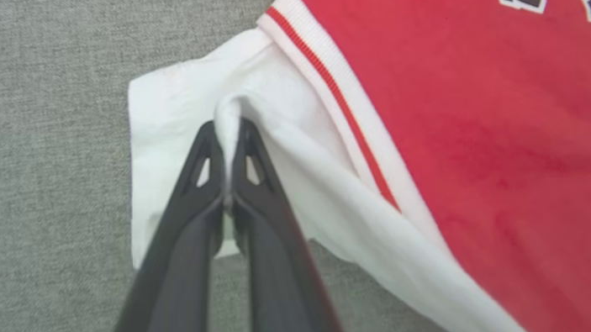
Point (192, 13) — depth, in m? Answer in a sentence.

From where the picture was taken, point (192, 13) is about 0.132m away.

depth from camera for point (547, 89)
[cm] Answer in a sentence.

Relative to the camera, point (547, 89) sits at a depth of 16.8cm.

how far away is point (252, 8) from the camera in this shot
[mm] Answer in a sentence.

The camera sees point (252, 8) at a depth of 139mm.

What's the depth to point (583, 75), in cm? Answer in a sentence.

Point (583, 75) has a depth from the camera of 17.3cm.

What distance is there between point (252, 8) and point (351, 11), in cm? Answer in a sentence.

The Euclidean distance from point (252, 8) to point (351, 11) measures 3.6cm.

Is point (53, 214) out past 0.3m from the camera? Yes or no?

no

